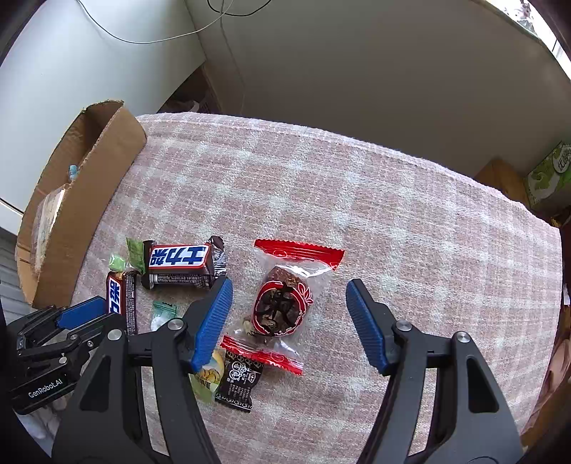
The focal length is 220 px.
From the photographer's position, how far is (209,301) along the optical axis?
0.299 feet

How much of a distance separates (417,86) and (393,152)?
40.5cm

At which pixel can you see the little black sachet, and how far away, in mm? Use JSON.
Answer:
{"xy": [239, 382], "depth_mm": 120}

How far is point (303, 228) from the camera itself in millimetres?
163

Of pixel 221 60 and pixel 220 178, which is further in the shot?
pixel 221 60

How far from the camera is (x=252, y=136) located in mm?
197

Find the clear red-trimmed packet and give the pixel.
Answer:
(286, 303)

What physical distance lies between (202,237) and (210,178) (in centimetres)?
5.5

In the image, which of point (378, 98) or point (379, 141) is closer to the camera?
point (378, 98)

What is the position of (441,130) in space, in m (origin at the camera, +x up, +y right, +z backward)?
(0.272, 0.436, -0.468)

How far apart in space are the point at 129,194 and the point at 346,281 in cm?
23.0

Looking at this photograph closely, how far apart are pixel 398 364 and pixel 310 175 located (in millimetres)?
151

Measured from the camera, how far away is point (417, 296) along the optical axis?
0.14m

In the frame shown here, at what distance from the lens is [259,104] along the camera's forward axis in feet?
2.03

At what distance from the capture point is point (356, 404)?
4.49 inches

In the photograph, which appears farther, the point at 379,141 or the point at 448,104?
the point at 379,141

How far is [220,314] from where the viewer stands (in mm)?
94

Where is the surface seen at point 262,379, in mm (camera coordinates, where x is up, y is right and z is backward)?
(-109, -18, -128)

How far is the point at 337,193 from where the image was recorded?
17.0 centimetres
